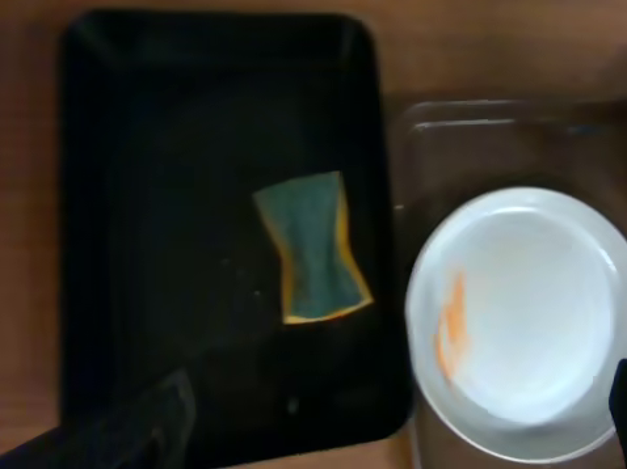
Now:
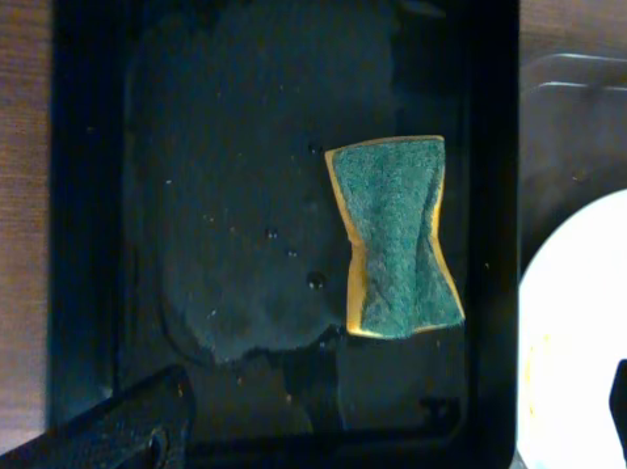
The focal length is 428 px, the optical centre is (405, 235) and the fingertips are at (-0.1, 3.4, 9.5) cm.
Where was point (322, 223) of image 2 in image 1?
[260, 247]
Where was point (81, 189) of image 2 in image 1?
[82, 240]
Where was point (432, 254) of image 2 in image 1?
[338, 256]
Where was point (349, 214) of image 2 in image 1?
[275, 235]
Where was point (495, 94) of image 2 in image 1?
[371, 137]
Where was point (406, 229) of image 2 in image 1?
[316, 240]
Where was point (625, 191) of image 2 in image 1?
[486, 195]
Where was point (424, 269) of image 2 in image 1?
[333, 267]
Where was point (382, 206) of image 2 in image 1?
[296, 226]
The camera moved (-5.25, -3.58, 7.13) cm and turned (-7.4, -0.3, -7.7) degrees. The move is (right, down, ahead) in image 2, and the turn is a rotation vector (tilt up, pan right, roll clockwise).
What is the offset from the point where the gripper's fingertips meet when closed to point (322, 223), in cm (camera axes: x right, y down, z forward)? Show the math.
Match in image 1: (260, 247)
Lens distortion: small
With the camera's turn undone = (260, 247) rotated by (7.4, 0.3, 7.7) degrees = (265, 172)
Parallax in x = 265 - 322 = -57 px
Pixels from centre = 265 - 405 = -140 px
Depth = (focal length · move right - pixels from centre · move ahead) / parallax = (428 · (-5.25) - (-140) · 7.13) / (-57) = (-2247 - (-998.2)) / (-57) = -1248.8 / (-57) = 21.9 cm
Right of the camera = (x - centre x) · depth / focal length = (322 - 405) · 21.9 / 428 = -4.2 cm
Down from the camera = (y - centre y) · depth / focal length = (223 - 235) · 21.9 / 428 = -0.6 cm
From the fingertips = (right, down, depth) - fingertips = (-4.2, -0.6, 21.9) - (-0.1, 3.4, 9.5) = (-4.1, -4.0, 12.4) cm
Is that point where the fingertips would close? no
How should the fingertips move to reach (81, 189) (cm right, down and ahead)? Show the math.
Match in image 1: (82, 240)
Lens distortion: small
With the camera's turn undone = (82, 240) rotated by (7.4, 0.3, 7.7) degrees = (87, 141)
Parallax in y = 141 - 189 = -48 px
Pixels from centre = 141 - 235 = -94 px
Depth = (focal length · move down - pixels from centre · move ahead) / parallax = (428 · (-3.58) - (-94) · 7.13) / (-48) = (-1532.24 - (-670.22)) / (-48) = -862.02 / (-48) = 18.0 cm
Right of the camera ≈ -13.8 cm
Down from the camera ≈ -2.0 cm
From the fingertips = (right, down, depth) - fingertips = (-13.8, -2.0, 18.0) - (-0.1, 3.4, 9.5) = (-13.7, -5.4, 8.5) cm
Is that point where the fingertips would close? no
